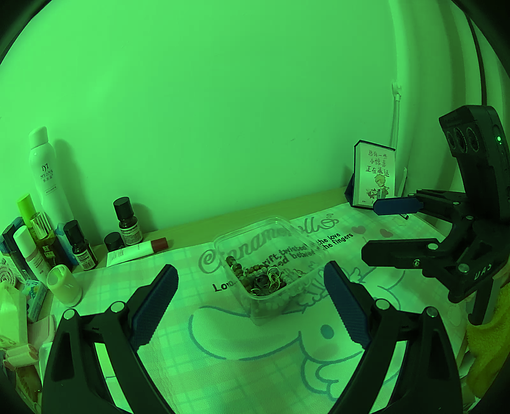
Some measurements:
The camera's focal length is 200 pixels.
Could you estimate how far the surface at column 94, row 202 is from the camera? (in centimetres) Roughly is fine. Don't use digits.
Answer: Twenty-seven centimetres.
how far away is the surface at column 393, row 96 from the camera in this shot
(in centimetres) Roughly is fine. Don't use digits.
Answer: Fifty centimetres.
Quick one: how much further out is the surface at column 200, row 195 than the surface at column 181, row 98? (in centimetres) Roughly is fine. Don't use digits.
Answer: Ten centimetres.
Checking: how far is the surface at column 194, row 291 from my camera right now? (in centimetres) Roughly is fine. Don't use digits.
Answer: Twenty-three centimetres.
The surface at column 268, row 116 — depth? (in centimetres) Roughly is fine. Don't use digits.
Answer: Thirty-six centimetres.
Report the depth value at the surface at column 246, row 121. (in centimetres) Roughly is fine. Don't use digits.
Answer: Thirty-four centimetres.
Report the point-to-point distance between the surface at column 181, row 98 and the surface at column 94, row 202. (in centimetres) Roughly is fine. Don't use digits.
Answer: Twenty-four centimetres.
